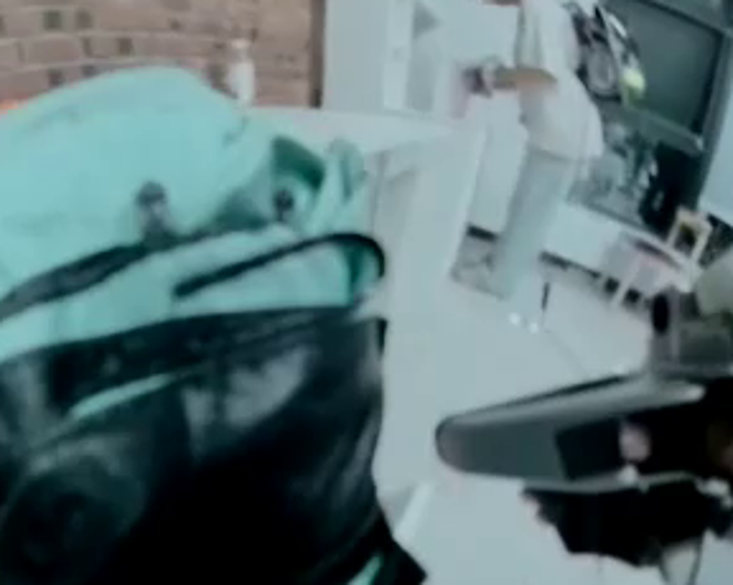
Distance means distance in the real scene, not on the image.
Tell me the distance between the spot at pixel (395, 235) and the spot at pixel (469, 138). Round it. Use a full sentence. A straight line from the spot at pixel (395, 235) to the spot at pixel (469, 138) would be 76 cm long.
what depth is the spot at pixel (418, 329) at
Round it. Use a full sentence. The spot at pixel (418, 329) is at a depth of 164 cm.
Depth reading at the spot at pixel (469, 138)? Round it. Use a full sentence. Seen from the camera, the spot at pixel (469, 138) lies at a depth of 159 cm.
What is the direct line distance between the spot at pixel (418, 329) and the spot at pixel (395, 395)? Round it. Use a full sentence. The vector from the spot at pixel (418, 329) to the spot at pixel (395, 395) has a length of 43 cm.
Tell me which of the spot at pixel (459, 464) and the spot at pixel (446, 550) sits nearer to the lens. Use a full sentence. In the comparison between the spot at pixel (459, 464) and the spot at pixel (446, 550), the closer to the camera is the spot at pixel (459, 464).
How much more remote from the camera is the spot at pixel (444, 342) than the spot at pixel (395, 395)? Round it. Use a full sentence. The depth of the spot at pixel (444, 342) minus the depth of the spot at pixel (395, 395) comes out to 35 cm.
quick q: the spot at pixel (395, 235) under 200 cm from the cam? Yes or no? yes
